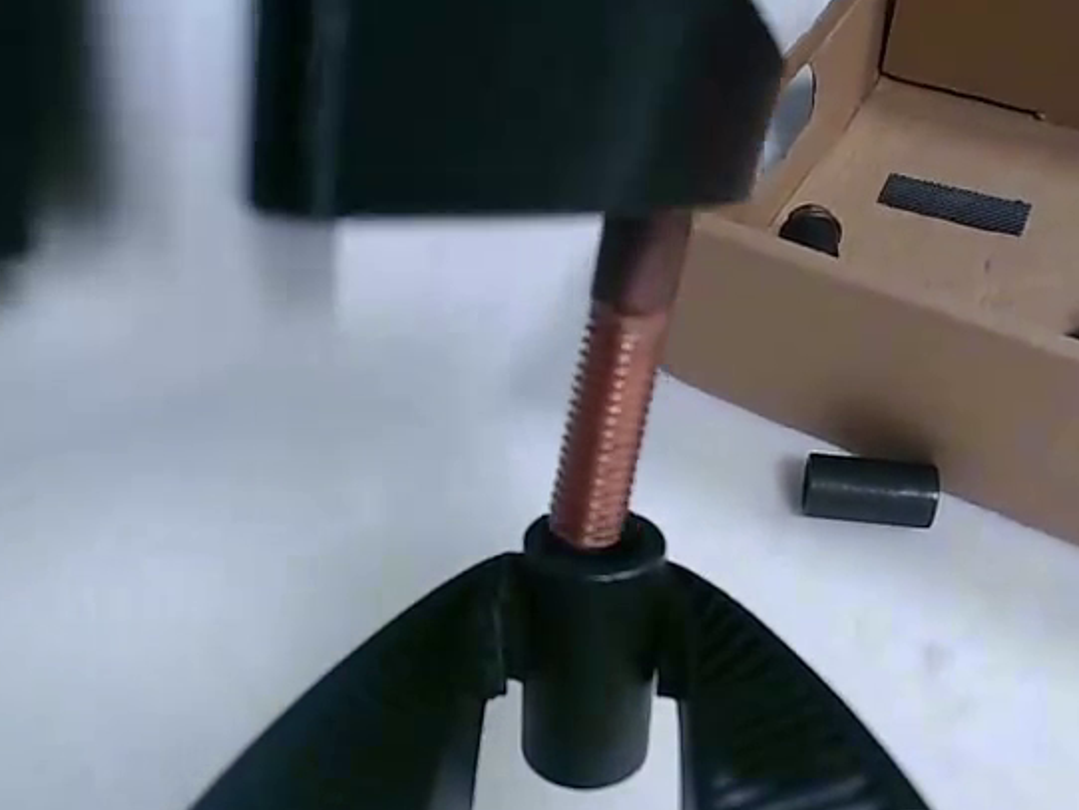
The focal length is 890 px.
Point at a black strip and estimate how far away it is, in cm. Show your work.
Location: (916, 196)
Edges: (882, 189), (1026, 221)
Span in the image = √((1026 − 882)² + (221 − 189)²) = 148 px
Real span ≈ 5.0 cm
Depth = focal length × real span / span in the image = 890 × 5.0 / 148 = 30.1 cm
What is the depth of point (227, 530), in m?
0.259
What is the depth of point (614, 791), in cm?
21.0
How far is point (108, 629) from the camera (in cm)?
24.2
